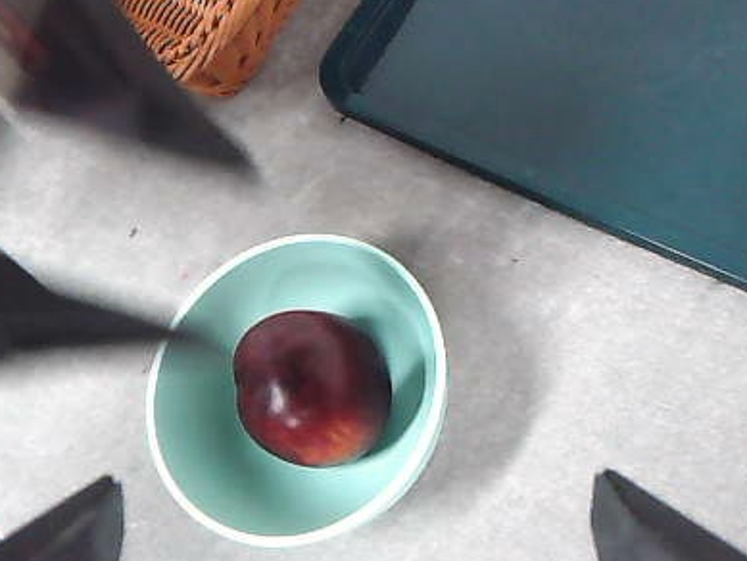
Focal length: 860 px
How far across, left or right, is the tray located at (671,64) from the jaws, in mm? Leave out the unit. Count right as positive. 137
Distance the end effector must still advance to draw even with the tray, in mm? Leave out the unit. 285
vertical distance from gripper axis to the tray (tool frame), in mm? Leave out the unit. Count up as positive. 28
